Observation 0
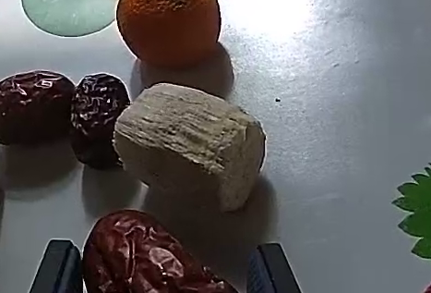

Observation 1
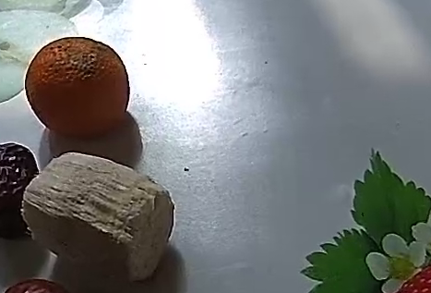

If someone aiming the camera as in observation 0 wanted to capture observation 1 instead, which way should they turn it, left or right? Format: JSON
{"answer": "right"}
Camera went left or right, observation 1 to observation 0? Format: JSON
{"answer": "left"}
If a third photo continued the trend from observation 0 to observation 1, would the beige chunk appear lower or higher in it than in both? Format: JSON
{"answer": "lower"}
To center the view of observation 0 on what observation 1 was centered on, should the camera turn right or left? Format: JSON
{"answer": "right"}
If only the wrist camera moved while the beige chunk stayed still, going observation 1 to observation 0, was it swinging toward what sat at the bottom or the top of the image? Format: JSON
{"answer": "the bottom"}
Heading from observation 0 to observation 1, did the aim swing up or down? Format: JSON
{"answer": "up"}
